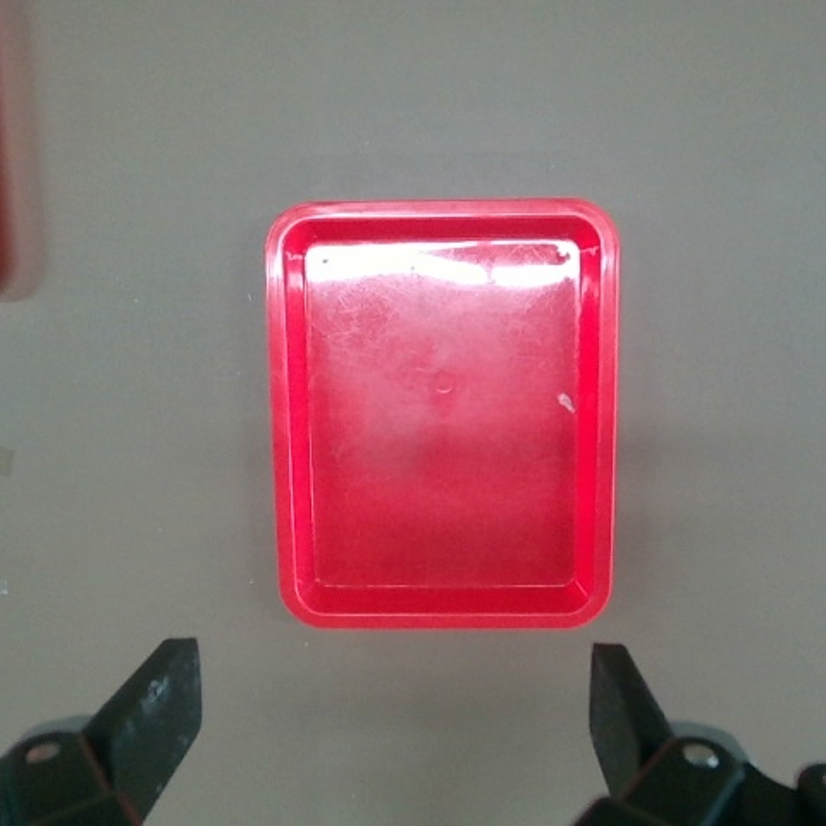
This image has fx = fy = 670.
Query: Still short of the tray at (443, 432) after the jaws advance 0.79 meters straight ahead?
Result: no
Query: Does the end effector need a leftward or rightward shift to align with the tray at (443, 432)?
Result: right
